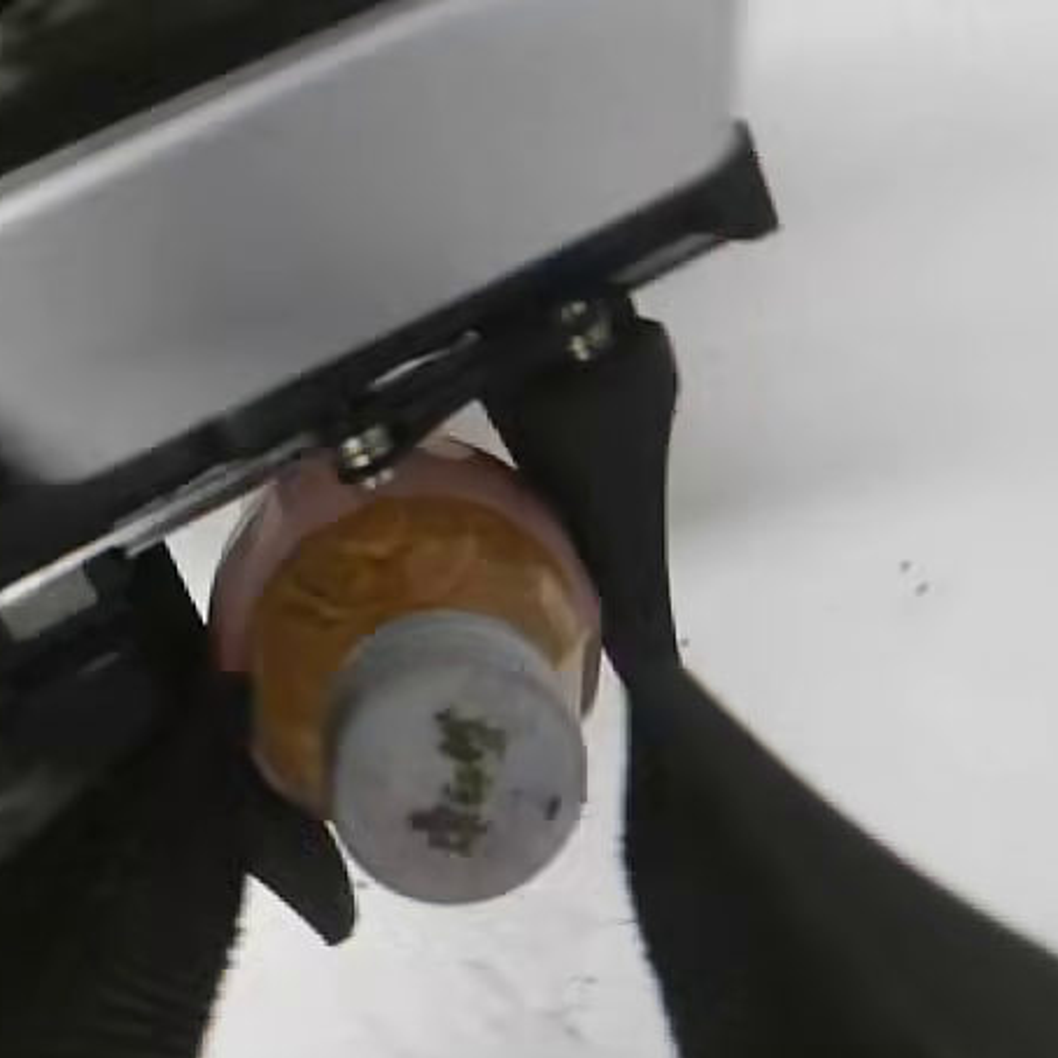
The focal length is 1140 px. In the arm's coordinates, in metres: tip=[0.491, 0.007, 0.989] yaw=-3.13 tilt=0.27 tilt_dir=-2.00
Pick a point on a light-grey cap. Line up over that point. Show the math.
Light-grey cap: at (455, 777)
Going straight down, the gripper lands at: (444, 753)
Gap right in the picture ≈ 0.002 m
Gap up in the picture ≈ -0.002 m
Picture right, in the arm's axes = (cos(yaw), sin(yaw)) = (cos(-3.13), sin(-3.13)) = (-1.000, -0.012)
Picture up, in the arm's axes = (-sin(yaw), cos(yaw)) = (0.012, -1.000)
Move = gap right * picture right + gap up * picture up = 0.002 * (-1.000, -0.012) + (-0.002) * (0.012, -1.000) = (-0.002, 0.002) m
Target = tip + move = (0.491, 0.007) + (-0.002, 0.002) = (0.489, 0.009) m
Distance to move = sqrt((-0.002)^2 + 0.002^2) = 0.003 m
Already lined up (within 0.02 m)? 0.003 < 0.02, so yes
